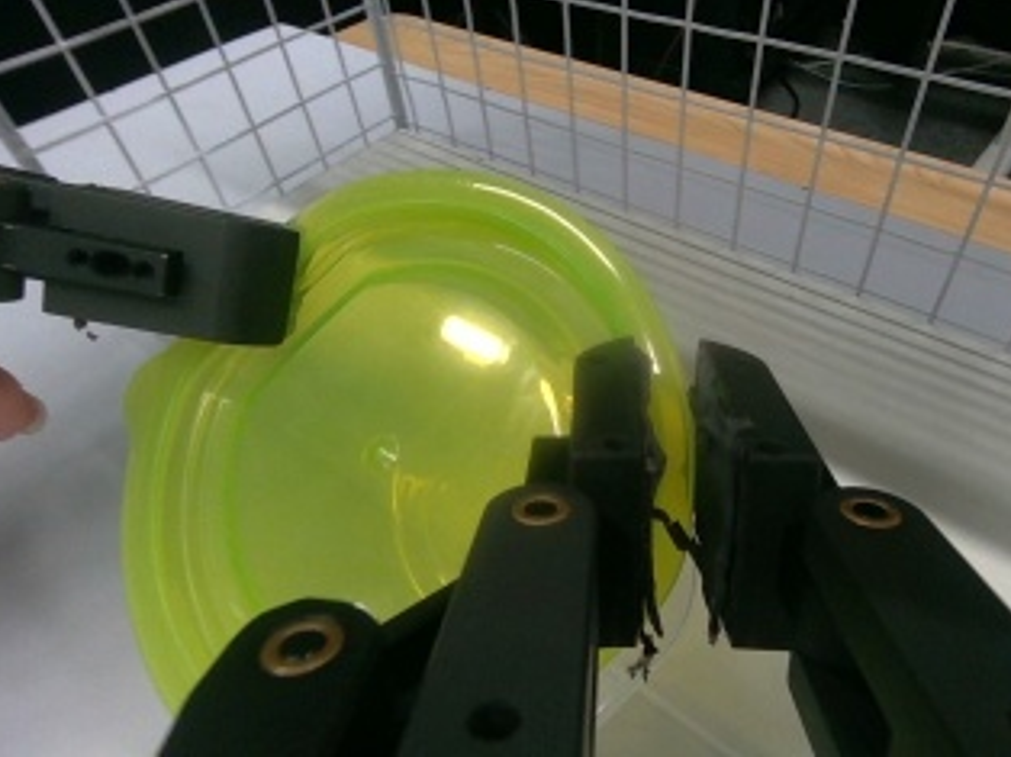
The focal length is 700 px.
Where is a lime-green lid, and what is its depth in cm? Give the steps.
Position in the image: (326, 446)
Opposite edges: (127, 494), (650, 304)
Size in pixels = sqrt((650 - 127)**2 + (494 - 304)**2) = 556 px
Real size ~ 10.7 cm
Distance from the camera = focal length * real size / size in pixels = 700 * 10.7 / 556 = 13.5 cm
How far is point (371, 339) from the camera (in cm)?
13.3
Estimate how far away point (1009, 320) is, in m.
0.239
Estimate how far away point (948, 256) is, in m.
0.267
